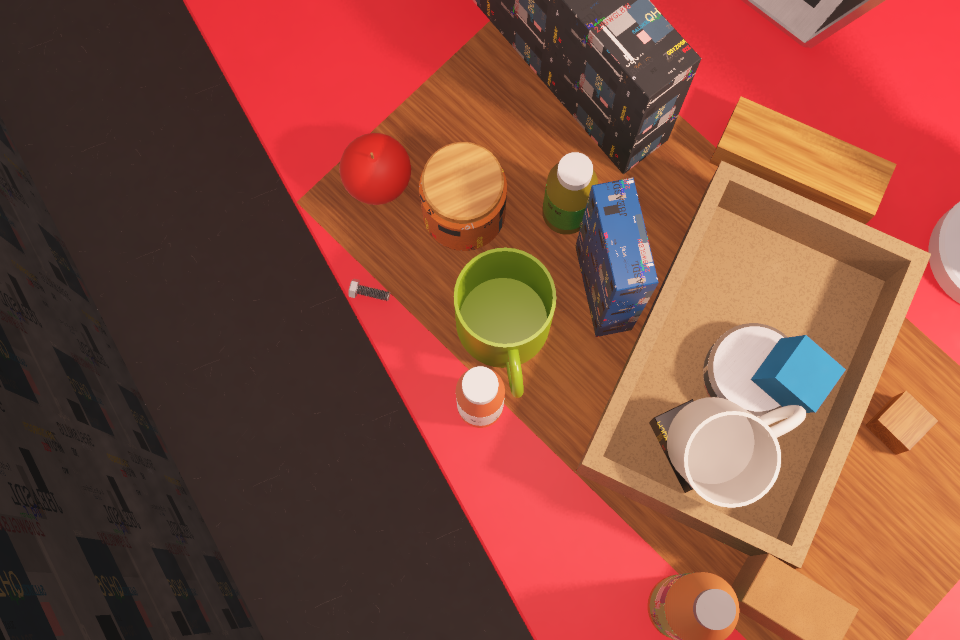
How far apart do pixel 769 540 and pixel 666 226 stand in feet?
1.024

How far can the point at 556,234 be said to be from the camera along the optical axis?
1162mm

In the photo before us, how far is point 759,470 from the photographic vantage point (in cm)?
103.3

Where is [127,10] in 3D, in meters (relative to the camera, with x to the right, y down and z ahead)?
(-0.553, -0.485, 1.930)

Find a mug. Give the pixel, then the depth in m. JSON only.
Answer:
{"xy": [729, 449], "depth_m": 1.068}

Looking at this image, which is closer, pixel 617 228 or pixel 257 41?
pixel 617 228

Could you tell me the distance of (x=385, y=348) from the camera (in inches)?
44.84

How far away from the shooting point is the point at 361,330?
1817 mm

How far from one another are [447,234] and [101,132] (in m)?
0.974

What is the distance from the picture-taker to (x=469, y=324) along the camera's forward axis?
1.139m

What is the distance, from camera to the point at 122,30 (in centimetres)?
192.2

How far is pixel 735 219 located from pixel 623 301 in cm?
21.1

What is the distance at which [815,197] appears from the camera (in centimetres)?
114.2

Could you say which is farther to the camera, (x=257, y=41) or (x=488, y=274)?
(x=257, y=41)

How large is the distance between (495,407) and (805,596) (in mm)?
298

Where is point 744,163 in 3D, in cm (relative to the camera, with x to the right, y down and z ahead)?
(24.6, -14.5, 114.3)

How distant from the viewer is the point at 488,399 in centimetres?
101.4

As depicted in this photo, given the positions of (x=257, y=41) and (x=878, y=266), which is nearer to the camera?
(x=878, y=266)
